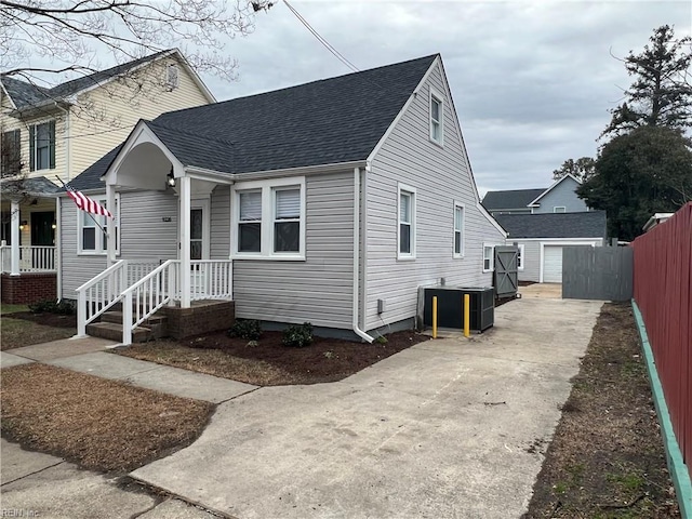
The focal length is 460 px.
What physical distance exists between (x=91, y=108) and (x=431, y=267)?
8024 mm

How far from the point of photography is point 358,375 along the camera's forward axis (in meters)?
6.70

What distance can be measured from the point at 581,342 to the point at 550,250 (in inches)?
783

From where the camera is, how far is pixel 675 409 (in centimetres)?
387

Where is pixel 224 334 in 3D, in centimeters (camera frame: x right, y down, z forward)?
(-243, 150, 921)

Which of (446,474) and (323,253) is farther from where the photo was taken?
(323,253)

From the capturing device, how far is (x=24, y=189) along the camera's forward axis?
12336 mm

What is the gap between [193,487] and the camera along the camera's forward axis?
3.41 meters

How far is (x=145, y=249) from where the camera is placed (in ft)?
39.2

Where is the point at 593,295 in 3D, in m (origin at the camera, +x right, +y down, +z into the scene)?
(9.66, 1.42, 18.03)

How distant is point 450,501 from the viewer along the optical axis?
10.7 feet

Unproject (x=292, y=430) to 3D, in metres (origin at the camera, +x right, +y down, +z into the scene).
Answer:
(-0.52, 1.68, 4.52)

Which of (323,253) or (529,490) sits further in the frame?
(323,253)

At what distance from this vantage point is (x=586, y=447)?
422 cm

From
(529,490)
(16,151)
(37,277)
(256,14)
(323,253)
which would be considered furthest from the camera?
(37,277)

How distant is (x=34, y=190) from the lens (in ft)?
49.1

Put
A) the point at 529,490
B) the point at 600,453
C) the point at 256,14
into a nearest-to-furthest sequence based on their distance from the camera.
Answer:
1. the point at 529,490
2. the point at 600,453
3. the point at 256,14

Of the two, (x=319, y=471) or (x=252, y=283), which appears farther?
(x=252, y=283)

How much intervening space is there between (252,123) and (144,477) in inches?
396

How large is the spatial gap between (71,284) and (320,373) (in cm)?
1026

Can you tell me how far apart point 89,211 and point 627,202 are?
33.9m

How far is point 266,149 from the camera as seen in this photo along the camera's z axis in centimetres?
1027

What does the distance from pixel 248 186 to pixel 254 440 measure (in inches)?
252
